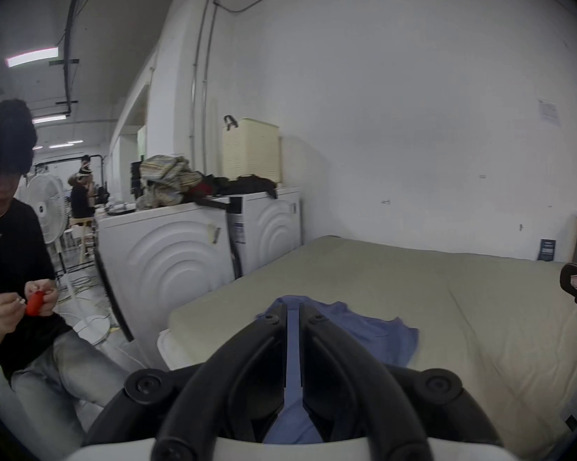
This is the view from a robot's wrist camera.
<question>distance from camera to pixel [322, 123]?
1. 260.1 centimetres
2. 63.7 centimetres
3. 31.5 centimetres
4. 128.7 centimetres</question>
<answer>4</answer>
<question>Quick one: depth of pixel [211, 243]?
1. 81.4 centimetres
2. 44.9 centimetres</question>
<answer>1</answer>
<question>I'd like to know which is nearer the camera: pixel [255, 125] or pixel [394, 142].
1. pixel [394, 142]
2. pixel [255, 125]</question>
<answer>1</answer>
